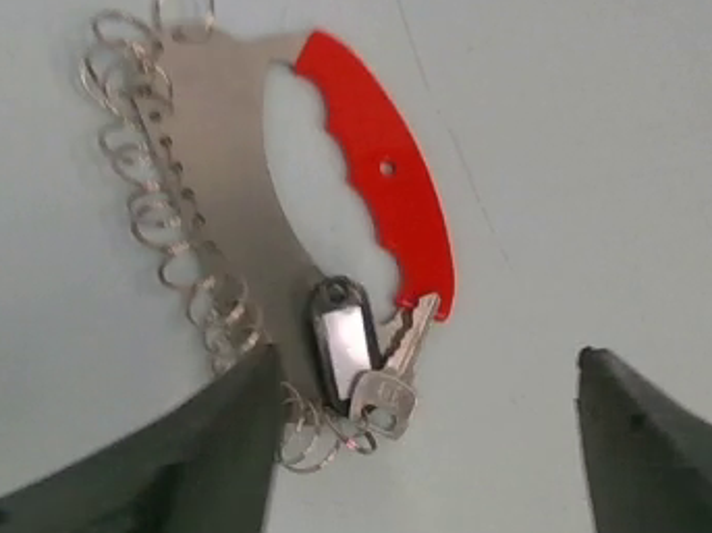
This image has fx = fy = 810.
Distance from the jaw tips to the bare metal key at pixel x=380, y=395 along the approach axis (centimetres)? 6 cm.
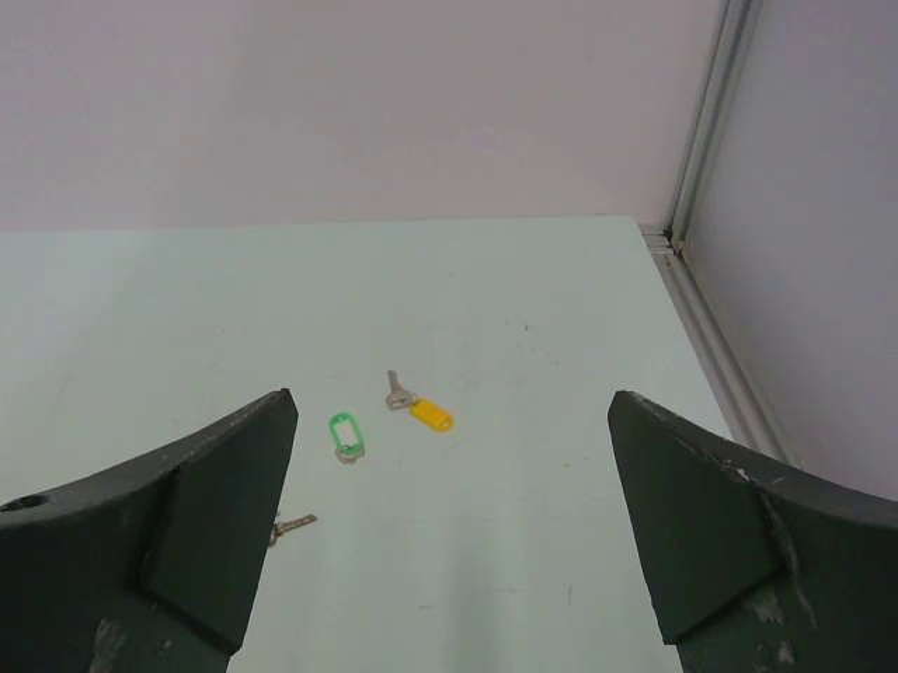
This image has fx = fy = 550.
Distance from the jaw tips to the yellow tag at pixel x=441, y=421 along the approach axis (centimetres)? 18 cm.
